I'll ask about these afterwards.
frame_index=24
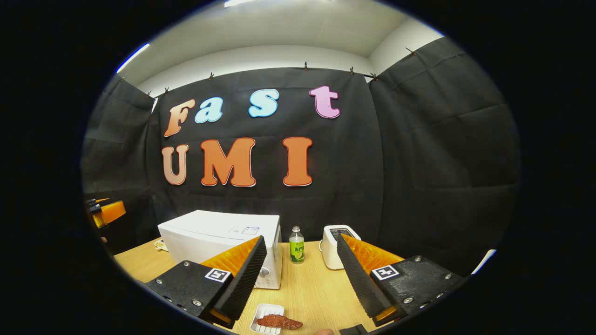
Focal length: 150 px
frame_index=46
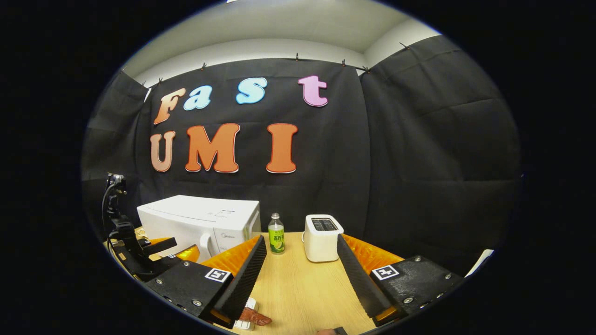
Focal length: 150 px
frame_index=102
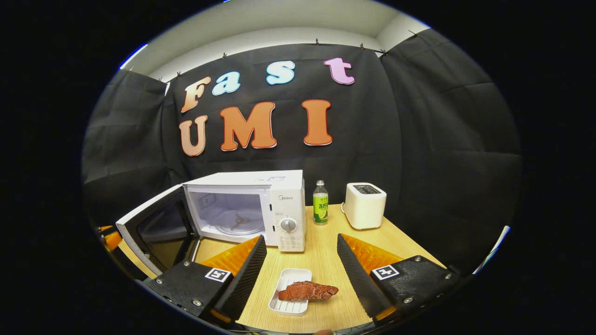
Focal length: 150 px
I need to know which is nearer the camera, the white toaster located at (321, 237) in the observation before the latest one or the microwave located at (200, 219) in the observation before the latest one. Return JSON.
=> {"result": "microwave"}
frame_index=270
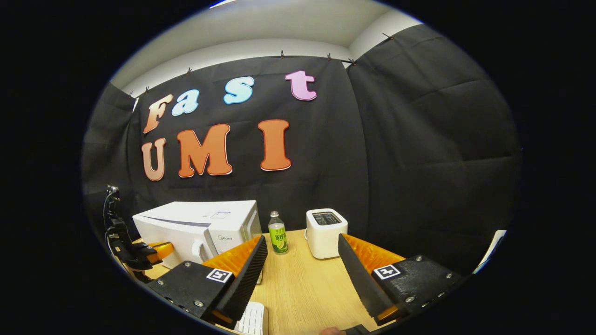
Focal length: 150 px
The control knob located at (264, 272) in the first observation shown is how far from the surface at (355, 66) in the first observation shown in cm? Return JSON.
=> {"result_cm": 163.2}
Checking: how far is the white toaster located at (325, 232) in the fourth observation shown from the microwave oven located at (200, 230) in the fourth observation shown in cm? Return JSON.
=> {"result_cm": 33.6}
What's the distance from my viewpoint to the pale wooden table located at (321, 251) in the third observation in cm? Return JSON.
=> {"result_cm": 37.4}
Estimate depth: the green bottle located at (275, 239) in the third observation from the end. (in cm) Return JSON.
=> {"result_cm": 48.1}
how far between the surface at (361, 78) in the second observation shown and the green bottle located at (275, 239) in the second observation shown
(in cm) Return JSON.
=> {"result_cm": 136.7}
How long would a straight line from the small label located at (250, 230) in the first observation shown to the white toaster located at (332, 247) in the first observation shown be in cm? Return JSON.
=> {"result_cm": 27.6}
